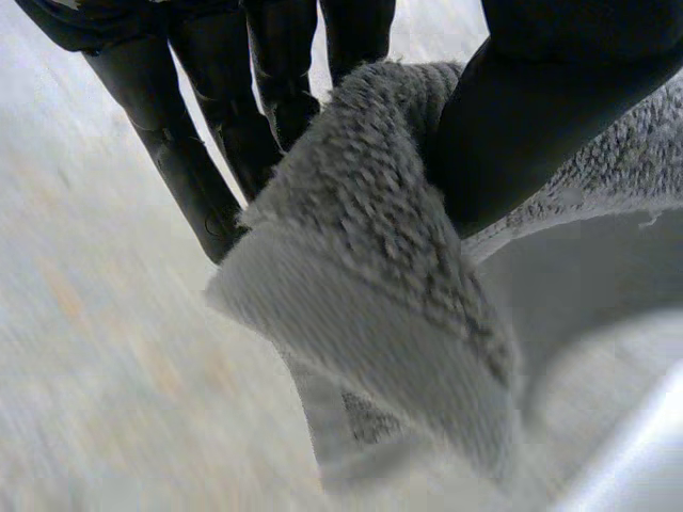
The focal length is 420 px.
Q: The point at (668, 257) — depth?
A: 25.9 inches
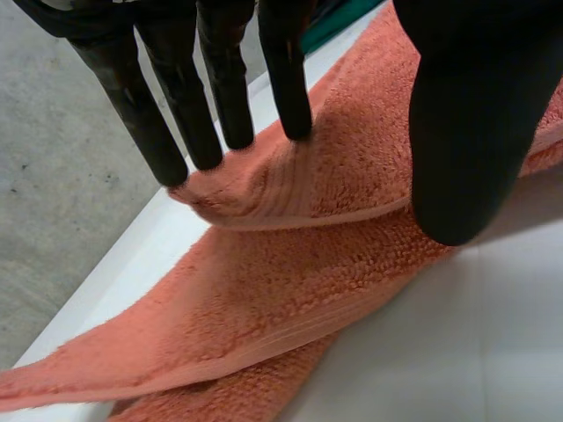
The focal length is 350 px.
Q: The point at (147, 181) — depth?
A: 24.9 inches
